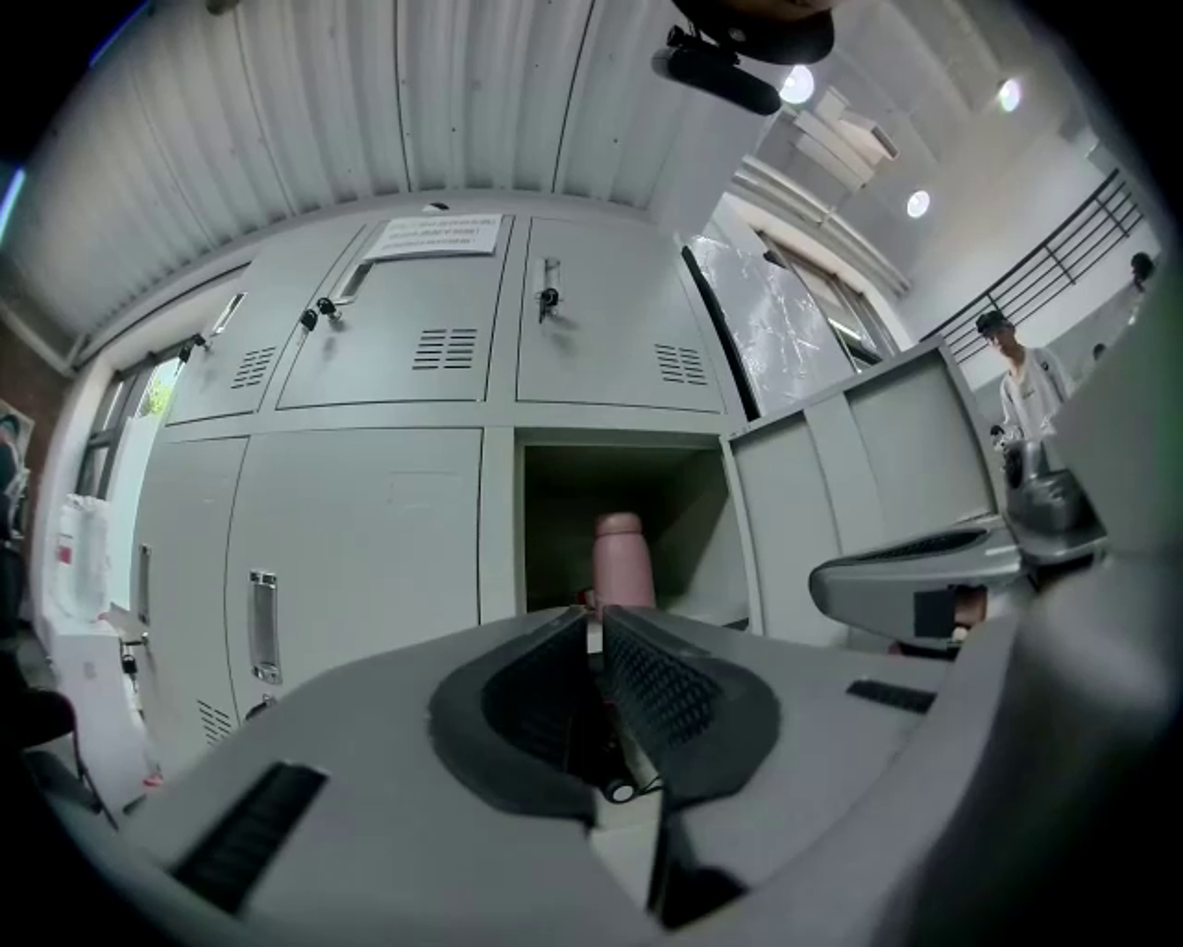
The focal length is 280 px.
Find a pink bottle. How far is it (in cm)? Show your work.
Pixel: (623, 561)
Endpoints: (595, 561), (650, 559)
Size in the image = √((650 − 595)² + (561 − 559)²) = 55 px
True size ≈ 7.0 cm
Depth = focal length × true size ÷ size in the image = 280 × 7.0 ÷ 55 = 35.6 cm
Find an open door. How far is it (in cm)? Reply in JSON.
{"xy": [840, 481], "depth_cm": 20.8}
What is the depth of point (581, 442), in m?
0.296
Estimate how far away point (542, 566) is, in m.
0.582
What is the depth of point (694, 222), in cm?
103.8
